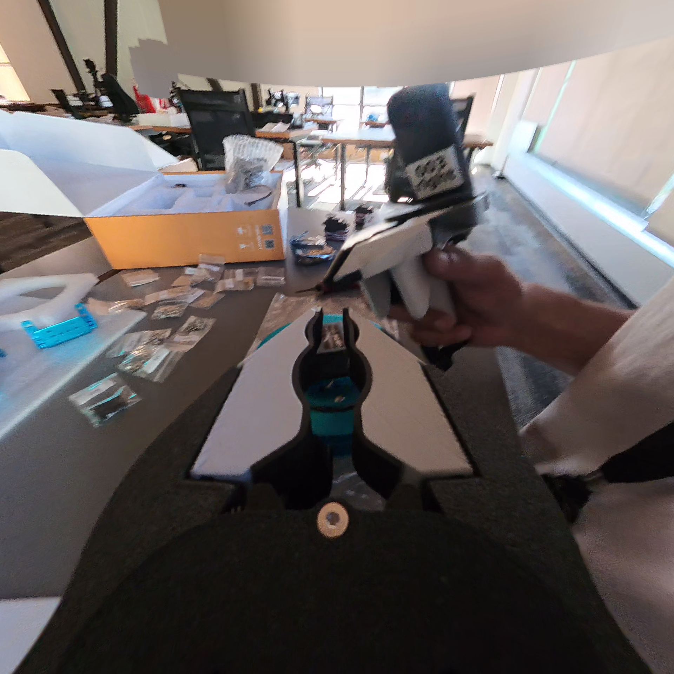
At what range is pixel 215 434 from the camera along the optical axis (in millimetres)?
72

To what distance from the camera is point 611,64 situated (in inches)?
95.49

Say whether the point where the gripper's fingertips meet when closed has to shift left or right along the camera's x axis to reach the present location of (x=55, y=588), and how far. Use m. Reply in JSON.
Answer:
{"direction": "left", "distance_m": 0.170}

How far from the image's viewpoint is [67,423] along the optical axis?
0.255 metres

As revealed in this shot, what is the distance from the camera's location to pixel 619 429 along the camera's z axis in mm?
194

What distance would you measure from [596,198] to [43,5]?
900.5 cm

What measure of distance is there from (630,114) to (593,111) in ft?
1.891

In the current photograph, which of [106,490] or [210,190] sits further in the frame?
[210,190]

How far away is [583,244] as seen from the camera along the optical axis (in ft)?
7.499

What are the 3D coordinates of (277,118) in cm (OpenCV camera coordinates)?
(-52.0, -191.0, 247.2)

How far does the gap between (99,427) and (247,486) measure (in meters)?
0.273

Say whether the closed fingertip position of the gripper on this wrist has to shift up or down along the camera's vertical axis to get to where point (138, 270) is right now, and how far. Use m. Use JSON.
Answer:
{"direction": "up", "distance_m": 0.094}

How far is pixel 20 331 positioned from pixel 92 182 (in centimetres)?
36.6

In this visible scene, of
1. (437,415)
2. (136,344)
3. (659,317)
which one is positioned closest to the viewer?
(437,415)

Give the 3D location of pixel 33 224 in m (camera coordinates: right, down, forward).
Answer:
(-2.841, -1.051, 2.650)

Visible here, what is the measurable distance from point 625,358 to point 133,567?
0.932 feet

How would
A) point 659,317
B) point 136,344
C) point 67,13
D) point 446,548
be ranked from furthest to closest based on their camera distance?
point 67,13 → point 136,344 → point 659,317 → point 446,548

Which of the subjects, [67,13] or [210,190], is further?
[67,13]

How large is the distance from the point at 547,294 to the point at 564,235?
10.295ft

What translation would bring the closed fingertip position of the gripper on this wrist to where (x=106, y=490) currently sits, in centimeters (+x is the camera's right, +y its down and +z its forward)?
(-17.3, 12.9, 6.0)

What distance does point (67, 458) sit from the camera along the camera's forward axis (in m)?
0.231

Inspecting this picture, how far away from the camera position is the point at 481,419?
76mm

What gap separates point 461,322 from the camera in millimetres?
245

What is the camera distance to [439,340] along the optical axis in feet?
0.763

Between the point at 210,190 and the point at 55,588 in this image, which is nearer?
the point at 55,588

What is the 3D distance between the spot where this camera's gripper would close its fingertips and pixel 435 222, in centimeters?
7.5

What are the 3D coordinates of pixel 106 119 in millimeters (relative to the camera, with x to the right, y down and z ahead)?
(-2282, -2157, 2805)
